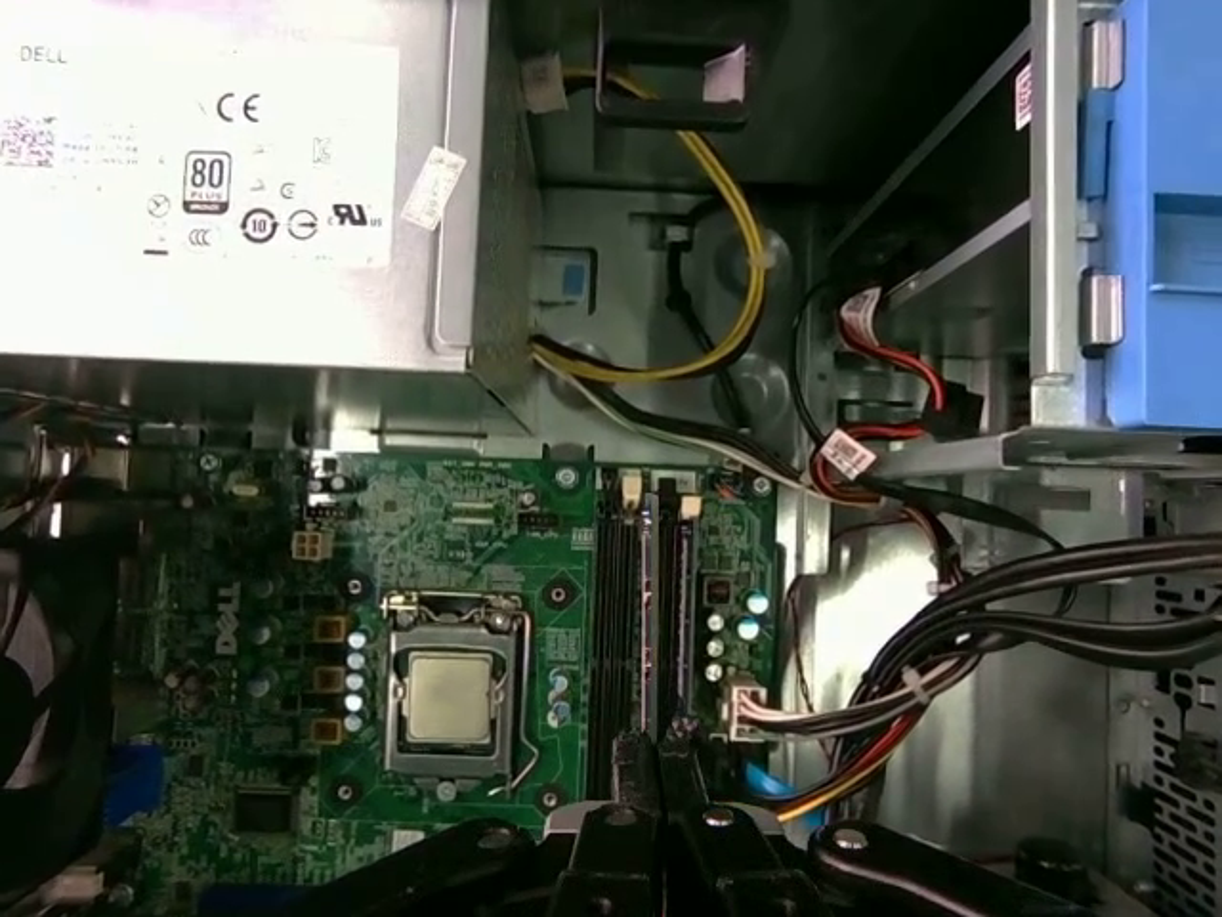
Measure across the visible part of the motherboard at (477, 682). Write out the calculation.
Physical size ≈ 23.4 cm
Edges: (126, 682), (770, 682)
Size in the image = 770 - 126 = 644 px
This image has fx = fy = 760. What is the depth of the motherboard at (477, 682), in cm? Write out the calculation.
Distance = focal length · physical size / size in the image = 760 · 23.4 / 644 = 27.6 cm
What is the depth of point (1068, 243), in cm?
13.7
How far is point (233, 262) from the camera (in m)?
0.141
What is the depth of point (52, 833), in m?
0.207
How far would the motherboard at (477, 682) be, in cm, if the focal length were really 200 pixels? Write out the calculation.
Distance = focal length · physical size / size in the image = 200 · 23.4 / 644 = 7.3 cm
